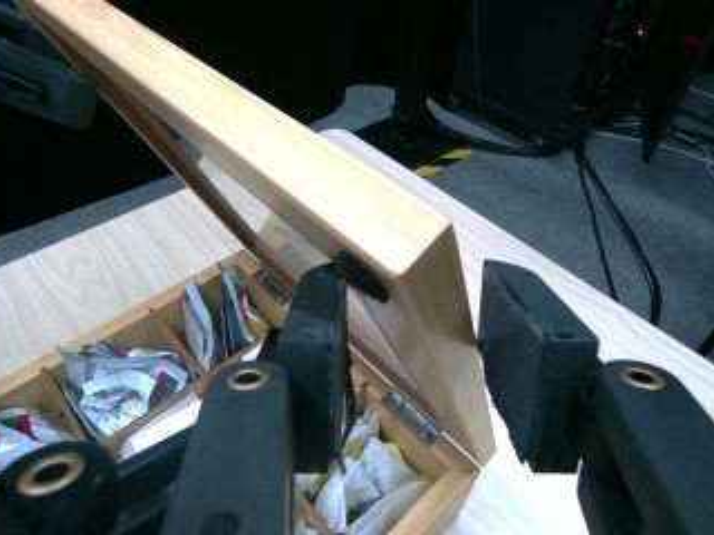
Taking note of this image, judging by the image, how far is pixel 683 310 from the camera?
1236 mm

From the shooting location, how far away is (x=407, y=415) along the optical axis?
0.281 m

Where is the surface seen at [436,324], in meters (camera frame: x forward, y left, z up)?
(0.090, -0.015, -0.011)

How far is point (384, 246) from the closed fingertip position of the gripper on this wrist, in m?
0.039

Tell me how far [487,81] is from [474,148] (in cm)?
23.2

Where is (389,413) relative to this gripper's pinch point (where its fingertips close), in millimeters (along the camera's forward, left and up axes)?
(171, -7, -79)

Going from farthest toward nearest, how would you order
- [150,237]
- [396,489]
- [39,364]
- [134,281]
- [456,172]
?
[456,172] → [150,237] → [134,281] → [39,364] → [396,489]

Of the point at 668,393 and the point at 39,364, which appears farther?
the point at 39,364

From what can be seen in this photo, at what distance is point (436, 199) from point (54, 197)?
90.7cm

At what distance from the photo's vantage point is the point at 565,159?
1703 mm

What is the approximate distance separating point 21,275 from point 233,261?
23.4 cm

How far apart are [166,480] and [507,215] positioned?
1.521m

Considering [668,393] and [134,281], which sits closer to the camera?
[668,393]

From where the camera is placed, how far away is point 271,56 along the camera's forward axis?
132.5cm

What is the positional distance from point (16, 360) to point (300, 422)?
0.413 metres

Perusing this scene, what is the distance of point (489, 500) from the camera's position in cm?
31.7

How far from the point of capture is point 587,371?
7.2 cm

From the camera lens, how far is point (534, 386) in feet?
0.247

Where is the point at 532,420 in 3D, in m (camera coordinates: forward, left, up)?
(0.077, -0.028, -0.025)

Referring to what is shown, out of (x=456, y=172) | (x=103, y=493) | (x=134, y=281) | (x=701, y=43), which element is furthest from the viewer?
(x=456, y=172)

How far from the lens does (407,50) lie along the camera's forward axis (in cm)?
147.4

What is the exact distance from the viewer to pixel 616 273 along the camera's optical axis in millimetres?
1328

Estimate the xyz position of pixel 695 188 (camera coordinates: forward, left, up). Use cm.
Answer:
(159.9, -114.8, 26.9)

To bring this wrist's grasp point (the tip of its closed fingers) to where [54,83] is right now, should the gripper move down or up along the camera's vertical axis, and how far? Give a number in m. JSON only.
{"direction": "up", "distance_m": 0.084}

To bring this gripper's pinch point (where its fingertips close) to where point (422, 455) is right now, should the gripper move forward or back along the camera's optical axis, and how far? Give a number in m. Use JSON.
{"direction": "forward", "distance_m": 0.161}

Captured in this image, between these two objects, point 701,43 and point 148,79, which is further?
point 701,43

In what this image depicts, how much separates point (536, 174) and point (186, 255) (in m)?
1.436
